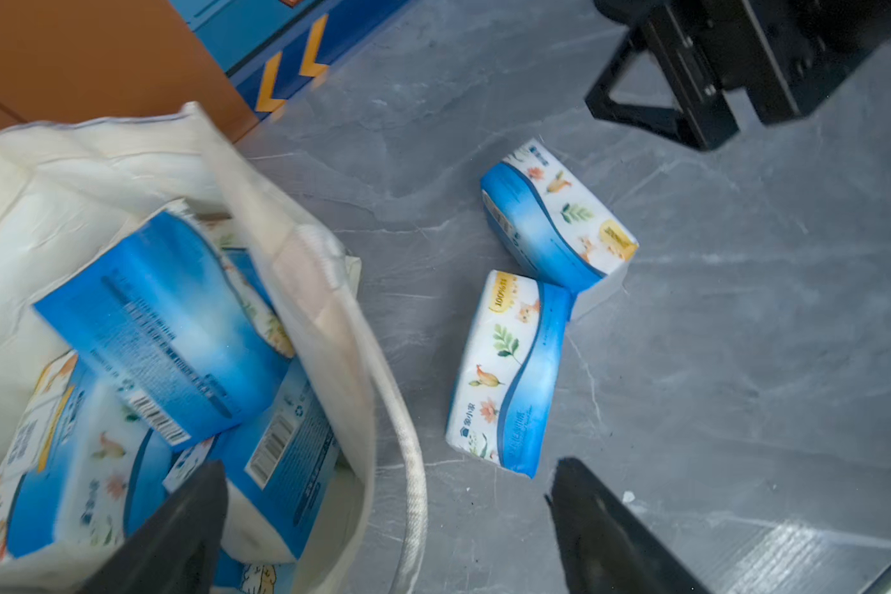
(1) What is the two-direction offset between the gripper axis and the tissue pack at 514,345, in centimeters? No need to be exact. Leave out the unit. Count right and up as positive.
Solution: (9, -13)
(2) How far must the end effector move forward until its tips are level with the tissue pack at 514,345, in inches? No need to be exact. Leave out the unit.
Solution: 8
